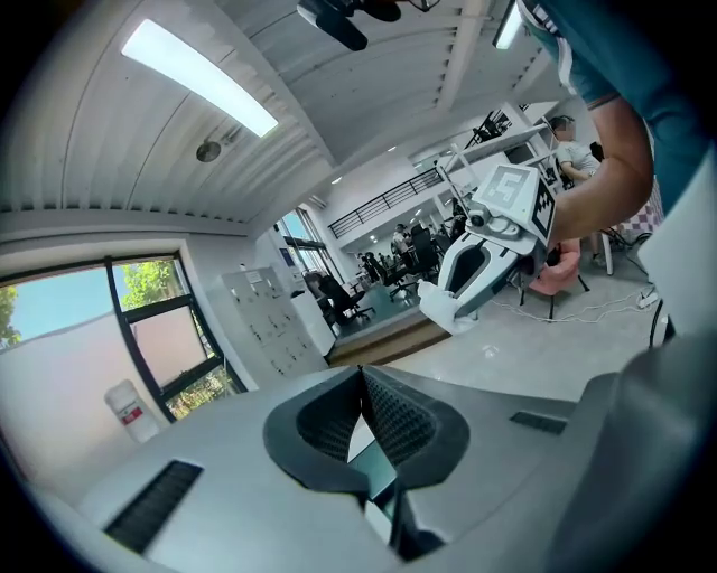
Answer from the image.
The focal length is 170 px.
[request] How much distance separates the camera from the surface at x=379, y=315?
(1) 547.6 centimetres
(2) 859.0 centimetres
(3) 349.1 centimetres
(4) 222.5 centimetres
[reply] 3
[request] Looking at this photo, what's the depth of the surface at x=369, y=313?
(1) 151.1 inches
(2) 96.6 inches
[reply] 1
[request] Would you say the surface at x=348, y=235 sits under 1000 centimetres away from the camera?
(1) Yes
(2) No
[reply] 1
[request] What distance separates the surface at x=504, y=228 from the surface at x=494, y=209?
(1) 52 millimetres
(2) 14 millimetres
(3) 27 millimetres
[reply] 3
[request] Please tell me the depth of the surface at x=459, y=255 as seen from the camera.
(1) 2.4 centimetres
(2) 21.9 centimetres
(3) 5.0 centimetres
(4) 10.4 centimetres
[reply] 2
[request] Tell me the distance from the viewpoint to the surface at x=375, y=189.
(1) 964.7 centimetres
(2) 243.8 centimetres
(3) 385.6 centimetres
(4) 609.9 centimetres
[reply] 4
